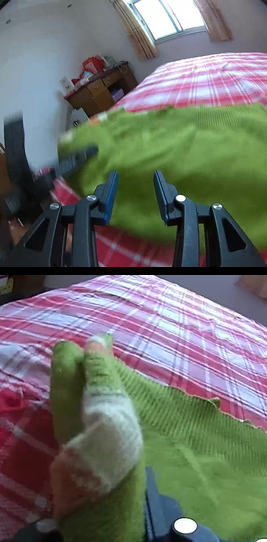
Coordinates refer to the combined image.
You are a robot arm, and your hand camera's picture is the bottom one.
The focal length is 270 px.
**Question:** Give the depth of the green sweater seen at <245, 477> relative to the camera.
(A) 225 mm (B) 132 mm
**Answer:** A

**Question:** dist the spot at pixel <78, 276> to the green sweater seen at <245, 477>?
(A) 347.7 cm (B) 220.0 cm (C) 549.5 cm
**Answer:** B

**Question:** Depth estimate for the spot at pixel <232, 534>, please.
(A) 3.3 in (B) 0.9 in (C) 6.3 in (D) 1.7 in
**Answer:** C

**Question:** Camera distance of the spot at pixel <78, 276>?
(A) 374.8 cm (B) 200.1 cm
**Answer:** B

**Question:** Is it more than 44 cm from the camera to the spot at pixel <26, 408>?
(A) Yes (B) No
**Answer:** B

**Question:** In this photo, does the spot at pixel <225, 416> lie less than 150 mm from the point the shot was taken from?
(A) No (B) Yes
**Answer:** A

